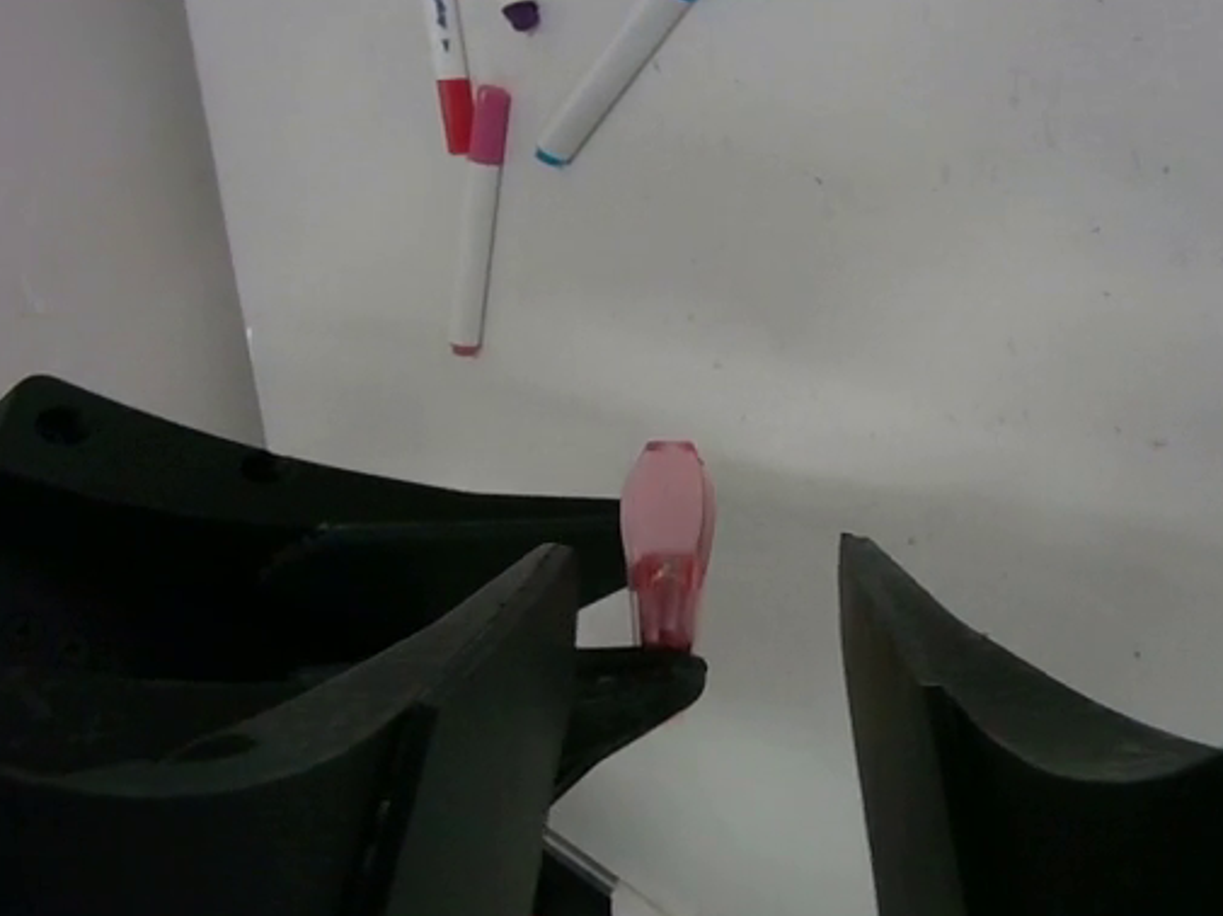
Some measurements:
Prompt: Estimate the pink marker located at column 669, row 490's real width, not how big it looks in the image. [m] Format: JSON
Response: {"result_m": 0.013}

